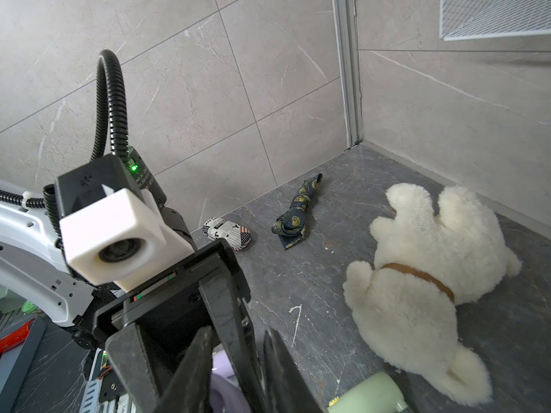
The white plush toy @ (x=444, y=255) appears at a camera distance of 11.5 in.
The side-to-side move that centers the gripper on the white plush toy is 10.1 in to the right.
